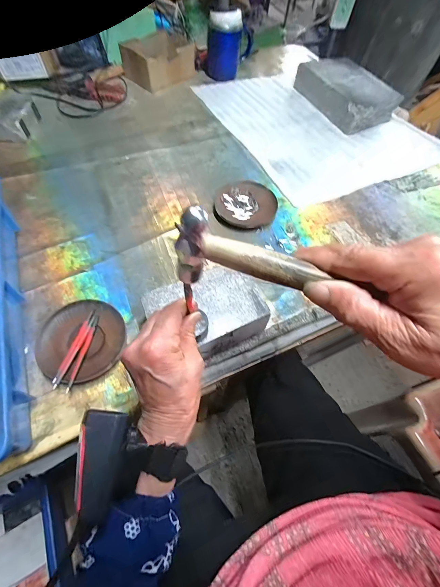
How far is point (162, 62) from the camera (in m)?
0.65
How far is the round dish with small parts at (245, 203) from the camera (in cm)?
51.0
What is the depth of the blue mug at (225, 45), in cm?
71.6
